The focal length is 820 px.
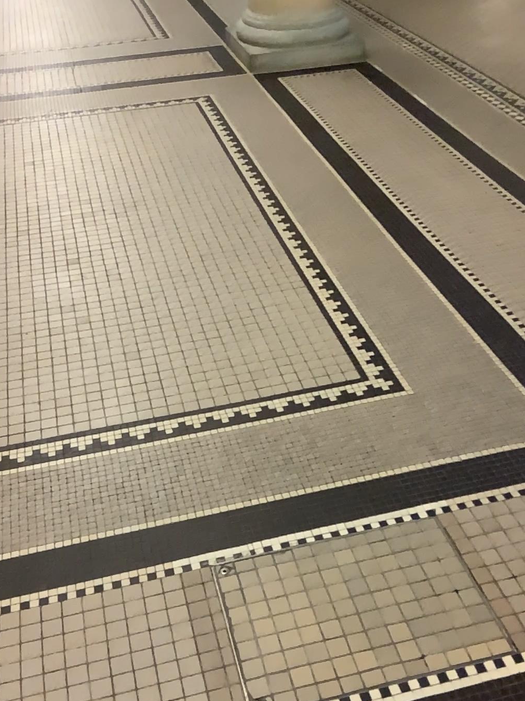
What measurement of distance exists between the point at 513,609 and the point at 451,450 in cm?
52

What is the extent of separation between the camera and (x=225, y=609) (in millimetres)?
1756

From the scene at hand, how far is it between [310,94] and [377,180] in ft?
4.17

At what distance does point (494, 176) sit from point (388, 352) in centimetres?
147

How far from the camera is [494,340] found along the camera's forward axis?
8.42 feet

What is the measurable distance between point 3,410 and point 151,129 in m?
2.32

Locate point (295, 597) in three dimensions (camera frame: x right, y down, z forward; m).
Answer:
(0.07, 0.54, 1.77)

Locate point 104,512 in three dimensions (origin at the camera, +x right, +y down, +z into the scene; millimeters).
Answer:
(-389, 398, 2017)

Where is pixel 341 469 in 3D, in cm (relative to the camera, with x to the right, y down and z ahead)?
(20, 30, 210)

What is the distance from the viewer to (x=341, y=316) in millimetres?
2706

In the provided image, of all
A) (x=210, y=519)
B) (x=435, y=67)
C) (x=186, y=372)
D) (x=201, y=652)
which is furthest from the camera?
(x=435, y=67)

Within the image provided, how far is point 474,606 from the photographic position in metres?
1.73

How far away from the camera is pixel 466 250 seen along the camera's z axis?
3.06 m

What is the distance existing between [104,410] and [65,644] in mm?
802

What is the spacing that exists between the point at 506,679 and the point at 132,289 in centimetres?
186

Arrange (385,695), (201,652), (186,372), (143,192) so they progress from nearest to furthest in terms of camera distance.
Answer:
(385,695) → (201,652) → (186,372) → (143,192)

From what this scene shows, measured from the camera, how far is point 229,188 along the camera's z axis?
3.63 meters

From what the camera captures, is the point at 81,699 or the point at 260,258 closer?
the point at 81,699

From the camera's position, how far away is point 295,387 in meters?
2.41

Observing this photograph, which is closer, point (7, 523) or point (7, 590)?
point (7, 590)

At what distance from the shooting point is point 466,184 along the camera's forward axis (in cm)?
357

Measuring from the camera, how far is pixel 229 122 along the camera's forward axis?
4333 millimetres
